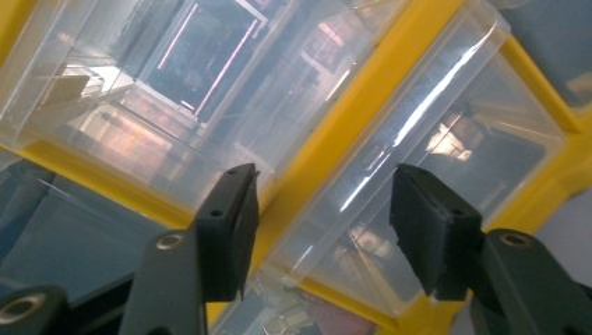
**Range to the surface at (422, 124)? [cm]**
~10.4 cm

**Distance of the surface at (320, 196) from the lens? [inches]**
~4.4 in

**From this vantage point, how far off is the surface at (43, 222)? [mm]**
~172 mm

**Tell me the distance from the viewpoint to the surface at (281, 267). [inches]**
~4.7 in

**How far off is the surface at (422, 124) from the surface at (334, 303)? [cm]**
~8.5 cm

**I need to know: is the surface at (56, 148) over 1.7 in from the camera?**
yes

